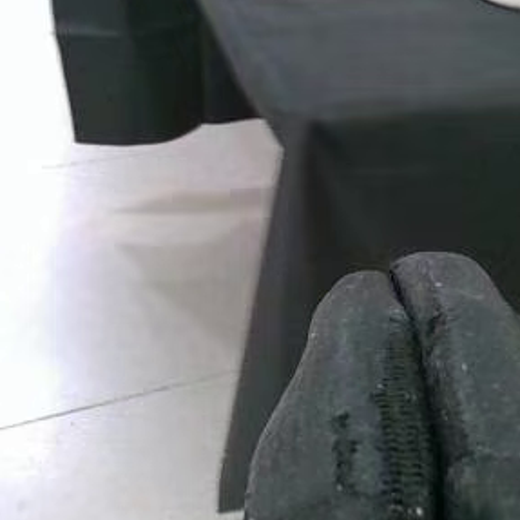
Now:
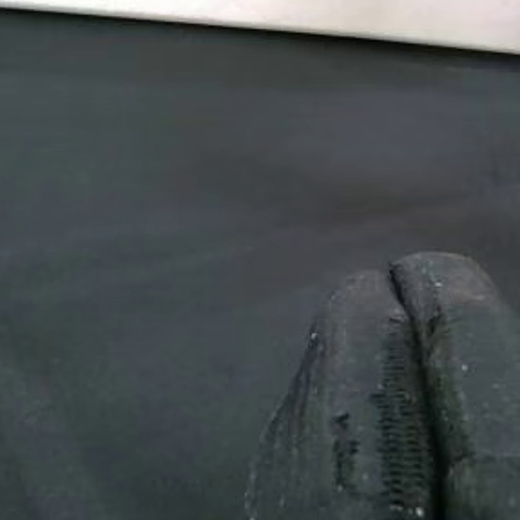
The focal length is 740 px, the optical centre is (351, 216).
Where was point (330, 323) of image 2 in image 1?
on the gripper
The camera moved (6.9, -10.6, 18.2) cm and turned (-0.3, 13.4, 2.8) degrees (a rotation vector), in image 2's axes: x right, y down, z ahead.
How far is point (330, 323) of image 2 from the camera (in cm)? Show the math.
Same point in image 1: it moves with the camera, so can't triangulate
Estimated depth ≈ 7.6 cm
